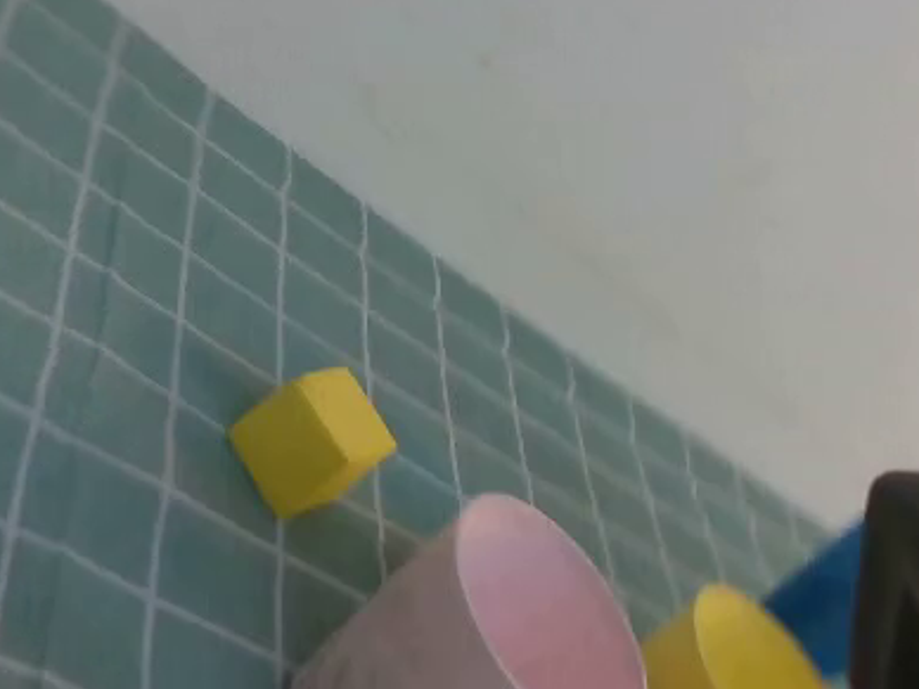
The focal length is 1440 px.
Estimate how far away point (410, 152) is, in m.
0.67
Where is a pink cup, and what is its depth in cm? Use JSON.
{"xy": [479, 687], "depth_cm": 39.9}
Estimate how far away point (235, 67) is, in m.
0.64
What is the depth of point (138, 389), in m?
0.46
